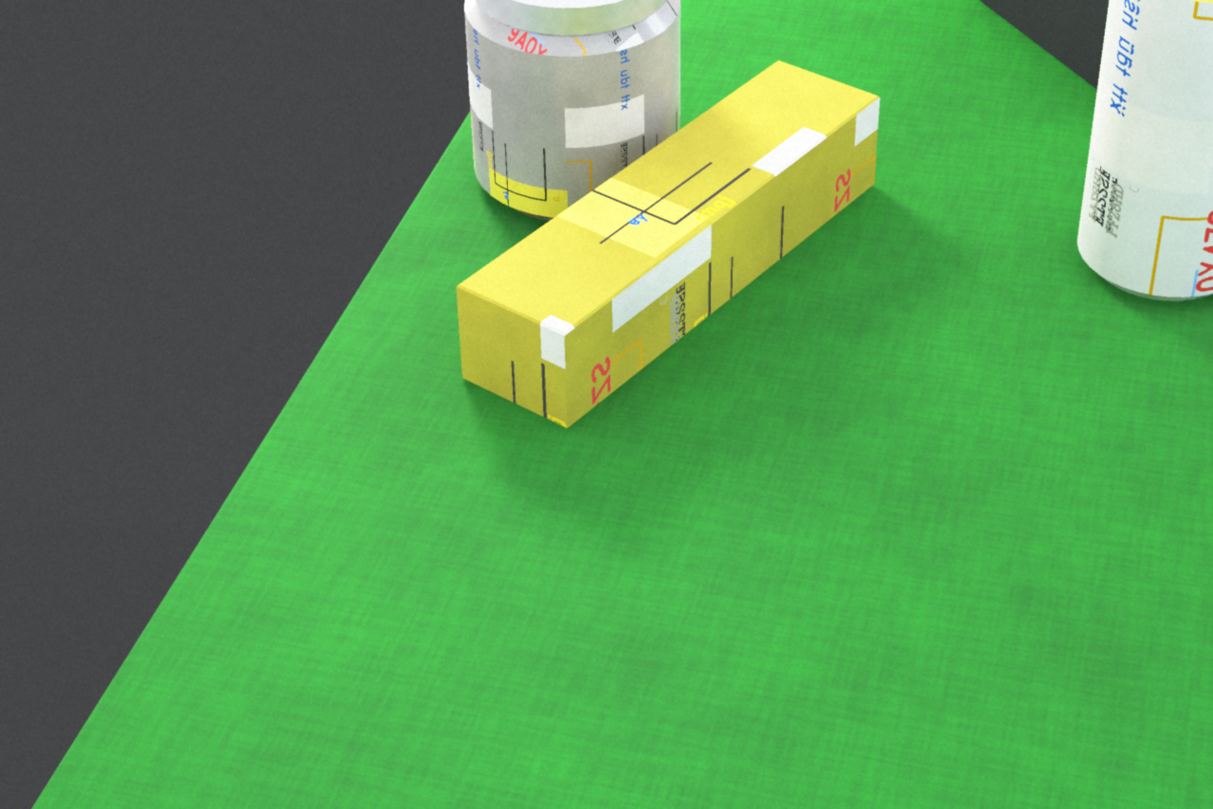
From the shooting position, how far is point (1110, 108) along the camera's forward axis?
31.58 inches

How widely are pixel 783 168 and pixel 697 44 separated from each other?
6.76 inches

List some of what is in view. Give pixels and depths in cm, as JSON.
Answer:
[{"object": "box", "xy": [665, 242], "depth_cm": 79.8}]

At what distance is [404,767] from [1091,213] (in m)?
0.34

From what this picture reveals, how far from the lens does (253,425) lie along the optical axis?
7.565 feet

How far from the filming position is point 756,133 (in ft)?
2.80

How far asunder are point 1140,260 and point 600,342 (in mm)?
201

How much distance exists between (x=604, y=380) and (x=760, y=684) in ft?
0.48

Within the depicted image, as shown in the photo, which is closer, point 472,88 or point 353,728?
point 353,728

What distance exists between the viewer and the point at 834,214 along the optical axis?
2.890ft

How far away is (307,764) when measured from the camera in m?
0.66

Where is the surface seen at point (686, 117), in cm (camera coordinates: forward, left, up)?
(94.2, -3.3, 11.8)

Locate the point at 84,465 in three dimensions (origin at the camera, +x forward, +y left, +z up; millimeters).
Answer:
(2260, 515, -60)

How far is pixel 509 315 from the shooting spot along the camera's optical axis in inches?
30.29

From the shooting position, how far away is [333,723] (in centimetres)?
67.4

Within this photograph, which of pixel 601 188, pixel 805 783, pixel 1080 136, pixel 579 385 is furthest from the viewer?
pixel 1080 136

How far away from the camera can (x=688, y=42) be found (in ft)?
3.25

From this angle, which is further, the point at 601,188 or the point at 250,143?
the point at 250,143
